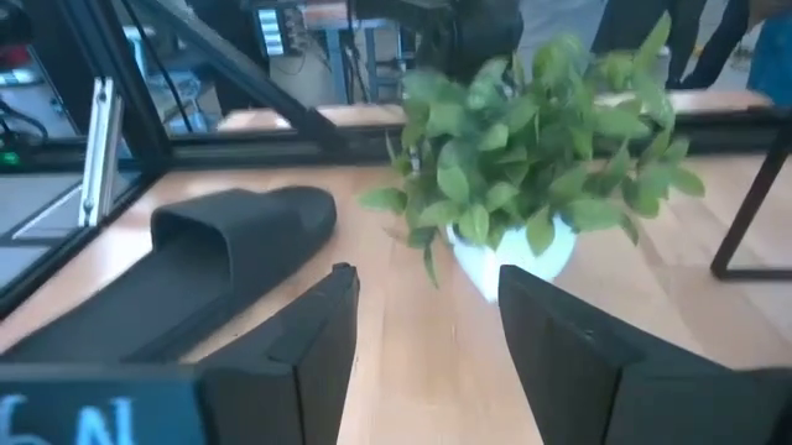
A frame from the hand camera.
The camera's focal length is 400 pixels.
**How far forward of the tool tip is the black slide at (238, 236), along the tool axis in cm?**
Depth-wise, along the approach, the black slide at (238, 236) lies in front of the fingers by 13.4 centimeters.

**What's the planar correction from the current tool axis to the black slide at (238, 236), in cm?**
The in-plane displacement from the gripper axis to the black slide at (238, 236) amounts to 10.9 centimeters to the left and 4.1 centimeters down.

